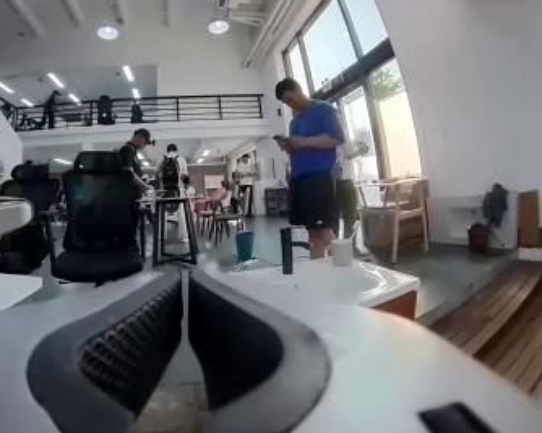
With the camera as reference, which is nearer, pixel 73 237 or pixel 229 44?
pixel 73 237

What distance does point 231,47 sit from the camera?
19.271 ft

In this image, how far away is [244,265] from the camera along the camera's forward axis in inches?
107.73

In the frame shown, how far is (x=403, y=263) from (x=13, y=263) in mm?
3000

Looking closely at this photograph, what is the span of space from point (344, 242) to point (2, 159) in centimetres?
509.1

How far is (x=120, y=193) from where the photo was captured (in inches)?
59.77

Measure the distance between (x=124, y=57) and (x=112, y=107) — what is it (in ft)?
4.755

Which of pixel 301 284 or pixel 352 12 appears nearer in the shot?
pixel 301 284

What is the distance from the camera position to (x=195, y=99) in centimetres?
580.6

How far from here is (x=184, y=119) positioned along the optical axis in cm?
581.4

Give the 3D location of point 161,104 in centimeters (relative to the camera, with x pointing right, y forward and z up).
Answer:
(-276.3, 545.0, 288.5)

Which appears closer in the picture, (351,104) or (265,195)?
(351,104)

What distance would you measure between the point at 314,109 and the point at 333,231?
87.2cm

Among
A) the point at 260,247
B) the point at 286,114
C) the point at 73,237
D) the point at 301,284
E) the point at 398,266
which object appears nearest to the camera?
the point at 301,284

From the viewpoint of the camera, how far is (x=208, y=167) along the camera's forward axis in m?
7.032

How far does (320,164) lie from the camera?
5.679 ft

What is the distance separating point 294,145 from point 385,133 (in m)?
2.827

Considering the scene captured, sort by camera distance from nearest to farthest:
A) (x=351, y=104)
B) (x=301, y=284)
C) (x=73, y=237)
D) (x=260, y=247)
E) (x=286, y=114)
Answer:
(x=301, y=284), (x=73, y=237), (x=260, y=247), (x=351, y=104), (x=286, y=114)

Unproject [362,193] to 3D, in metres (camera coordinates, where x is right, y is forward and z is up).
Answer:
(1.169, 3.242, 0.254)

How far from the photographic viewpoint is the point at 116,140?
4.878m

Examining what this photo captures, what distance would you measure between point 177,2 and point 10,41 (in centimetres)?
501.0

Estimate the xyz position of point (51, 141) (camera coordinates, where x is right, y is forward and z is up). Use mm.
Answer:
(-5227, 4115, 1564)

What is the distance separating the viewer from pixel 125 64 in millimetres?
4653
